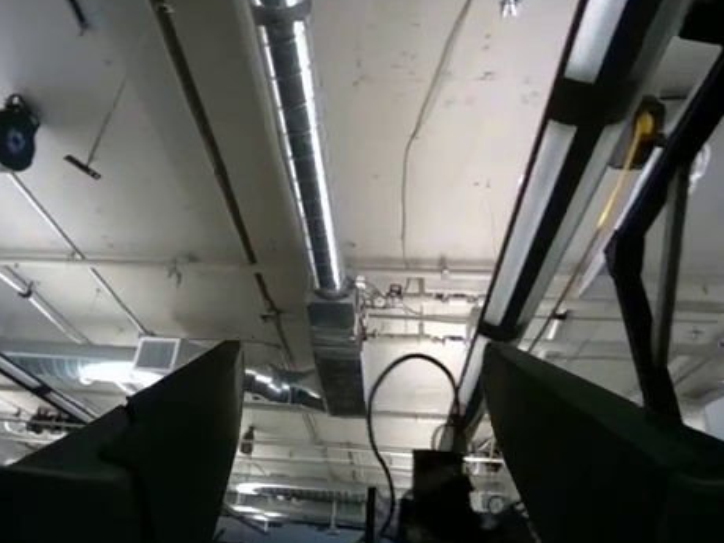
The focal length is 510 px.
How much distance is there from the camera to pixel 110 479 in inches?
1.98

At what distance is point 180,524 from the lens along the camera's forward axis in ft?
0.219

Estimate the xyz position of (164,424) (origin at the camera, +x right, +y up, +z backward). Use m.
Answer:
(-0.026, -0.020, -0.066)

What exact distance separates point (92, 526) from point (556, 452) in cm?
6.6

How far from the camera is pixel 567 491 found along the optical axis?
0.079 m

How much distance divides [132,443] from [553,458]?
62 mm

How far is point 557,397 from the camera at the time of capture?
0.265 feet

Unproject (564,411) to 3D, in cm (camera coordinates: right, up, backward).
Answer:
(3.0, -2.1, -7.9)

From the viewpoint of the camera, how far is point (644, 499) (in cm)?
6.3

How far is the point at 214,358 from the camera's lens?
3.61 inches

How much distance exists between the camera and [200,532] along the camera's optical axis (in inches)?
2.97

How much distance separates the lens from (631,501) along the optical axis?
0.215 ft

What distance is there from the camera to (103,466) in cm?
5.4

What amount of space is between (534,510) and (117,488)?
68 mm

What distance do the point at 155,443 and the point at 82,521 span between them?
0.69 inches

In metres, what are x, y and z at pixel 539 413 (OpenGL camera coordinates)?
(0.029, -0.023, -0.085)
